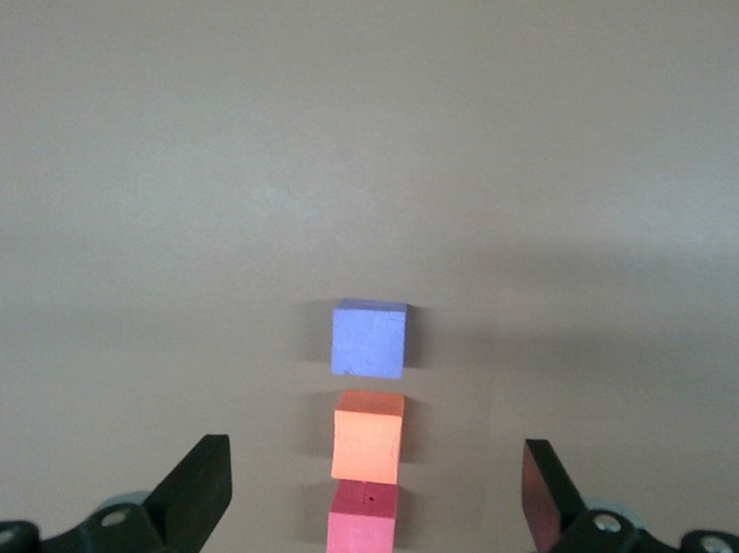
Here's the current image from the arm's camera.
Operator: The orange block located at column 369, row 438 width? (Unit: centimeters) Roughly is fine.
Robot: 6
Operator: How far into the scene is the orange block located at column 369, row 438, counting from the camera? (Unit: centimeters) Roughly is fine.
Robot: 44
